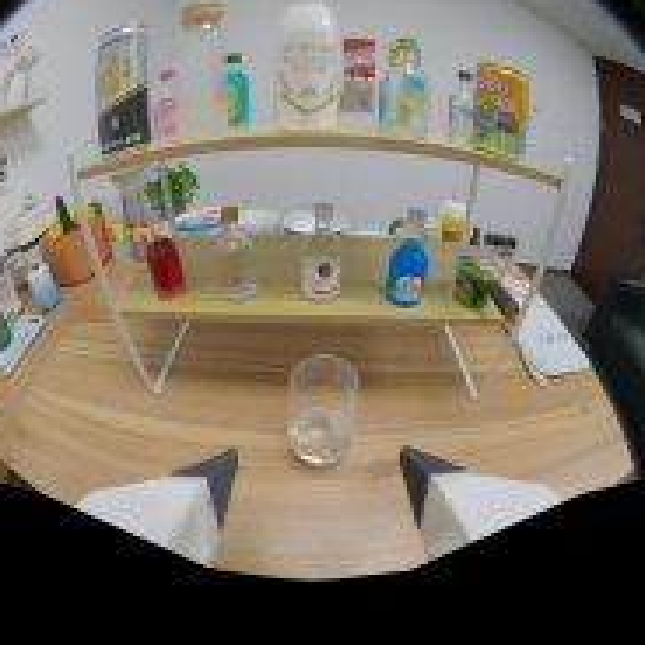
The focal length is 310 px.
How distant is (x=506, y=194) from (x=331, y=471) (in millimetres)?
2405

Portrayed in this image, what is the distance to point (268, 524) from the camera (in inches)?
10.85

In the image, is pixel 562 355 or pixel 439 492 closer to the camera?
pixel 439 492

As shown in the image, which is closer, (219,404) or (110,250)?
(219,404)

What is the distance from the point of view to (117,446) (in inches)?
12.62

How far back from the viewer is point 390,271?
302 millimetres

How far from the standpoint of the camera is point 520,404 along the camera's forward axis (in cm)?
39.5

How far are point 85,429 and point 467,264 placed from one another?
54.6cm

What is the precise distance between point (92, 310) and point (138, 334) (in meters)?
0.186

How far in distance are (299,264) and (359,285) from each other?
8.4 centimetres

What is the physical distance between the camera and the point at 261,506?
0.957 ft

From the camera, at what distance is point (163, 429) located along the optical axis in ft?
1.167

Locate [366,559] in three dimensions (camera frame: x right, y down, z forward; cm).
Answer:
(4.8, 24.9, 24.5)

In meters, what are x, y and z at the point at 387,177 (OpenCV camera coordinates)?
(0.447, -0.980, 1.880)

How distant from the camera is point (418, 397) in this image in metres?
0.417

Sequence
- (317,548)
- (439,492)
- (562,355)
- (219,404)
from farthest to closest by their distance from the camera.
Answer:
(562,355) → (219,404) → (317,548) → (439,492)

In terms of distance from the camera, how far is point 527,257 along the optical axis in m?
2.229

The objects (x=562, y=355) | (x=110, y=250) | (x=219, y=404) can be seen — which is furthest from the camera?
(x=110, y=250)

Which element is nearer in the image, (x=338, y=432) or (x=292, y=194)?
(x=338, y=432)

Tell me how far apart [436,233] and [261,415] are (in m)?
0.583

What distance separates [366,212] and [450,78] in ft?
3.900

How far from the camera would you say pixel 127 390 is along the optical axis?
39.7 cm

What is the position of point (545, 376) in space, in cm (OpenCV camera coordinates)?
(39.4, 10.1, 42.9)
